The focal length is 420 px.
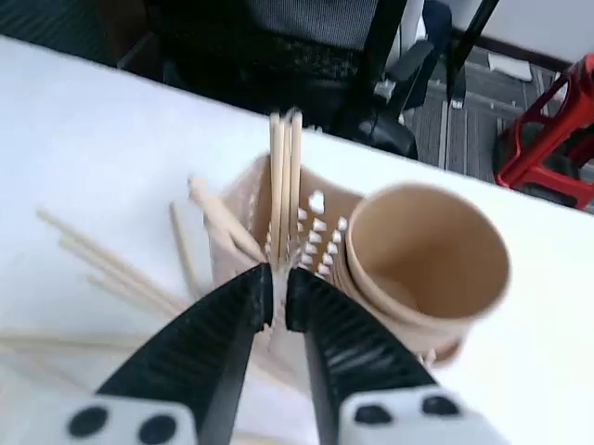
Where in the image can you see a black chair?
(307, 46)

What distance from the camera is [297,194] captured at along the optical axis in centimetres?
24.9

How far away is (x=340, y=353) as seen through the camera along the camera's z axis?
0.322ft

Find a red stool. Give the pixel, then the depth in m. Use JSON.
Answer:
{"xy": [547, 130], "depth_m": 1.182}

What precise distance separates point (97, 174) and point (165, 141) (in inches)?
2.98

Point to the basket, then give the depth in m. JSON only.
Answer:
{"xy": [237, 213], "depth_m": 0.245}

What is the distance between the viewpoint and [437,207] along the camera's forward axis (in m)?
0.204

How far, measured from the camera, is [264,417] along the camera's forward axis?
0.311m

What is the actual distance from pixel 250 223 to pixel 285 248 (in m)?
0.027

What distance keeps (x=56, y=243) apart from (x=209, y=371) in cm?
33.4

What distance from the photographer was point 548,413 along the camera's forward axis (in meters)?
0.340

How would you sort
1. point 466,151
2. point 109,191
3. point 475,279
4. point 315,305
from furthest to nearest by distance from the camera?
point 466,151
point 109,191
point 475,279
point 315,305

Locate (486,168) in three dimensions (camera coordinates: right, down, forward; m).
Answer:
(0.636, -0.162, 1.388)

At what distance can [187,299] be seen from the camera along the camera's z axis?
1.161ft

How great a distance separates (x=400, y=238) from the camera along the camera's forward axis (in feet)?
0.737

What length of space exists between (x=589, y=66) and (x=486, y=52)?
64.4cm

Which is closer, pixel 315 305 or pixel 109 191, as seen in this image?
pixel 315 305

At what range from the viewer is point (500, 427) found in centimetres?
32.9

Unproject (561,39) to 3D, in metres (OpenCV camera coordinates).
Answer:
(1.041, -0.692, 1.635)
